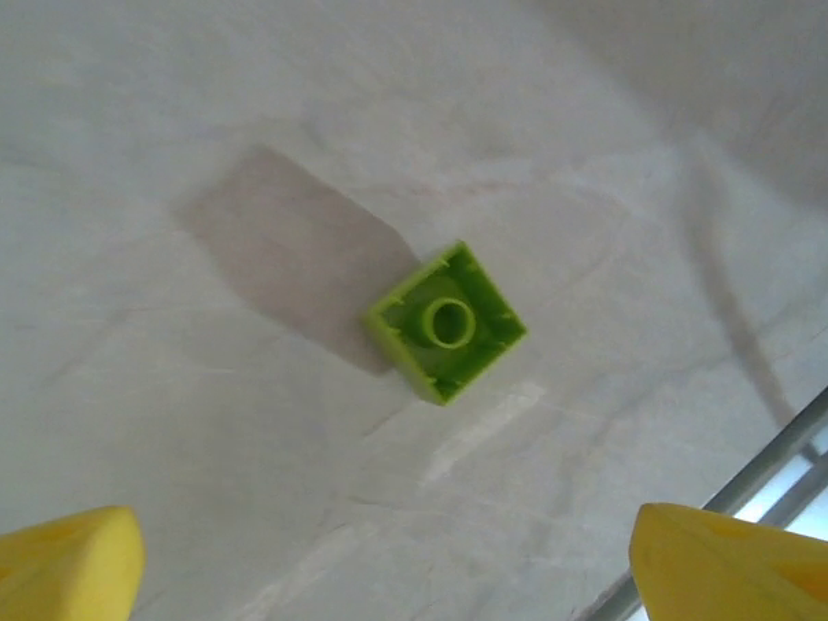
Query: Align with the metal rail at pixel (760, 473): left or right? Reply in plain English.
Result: For alignment with the metal rail at pixel (760, 473), the direction of travel is right.
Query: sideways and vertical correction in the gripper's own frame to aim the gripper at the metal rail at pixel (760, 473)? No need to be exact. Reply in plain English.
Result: The in-plane displacement from the gripper axis to the metal rail at pixel (760, 473) amounts to 0.13 meters to the right and 0.06 meters down.
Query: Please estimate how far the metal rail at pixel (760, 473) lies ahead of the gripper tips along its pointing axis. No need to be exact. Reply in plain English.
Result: In the gripper's forward direction, the gap from the tips to the metal rail at pixel (760, 473) measures 0.08 meters.
